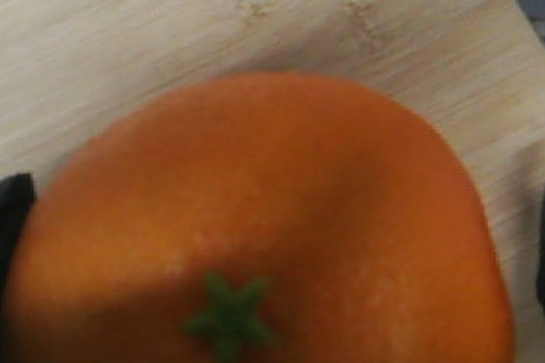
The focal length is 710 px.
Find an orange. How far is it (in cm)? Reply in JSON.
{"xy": [254, 279], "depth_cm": 8.2}
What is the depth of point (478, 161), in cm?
14.4
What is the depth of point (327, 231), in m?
0.085
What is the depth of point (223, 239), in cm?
8.4
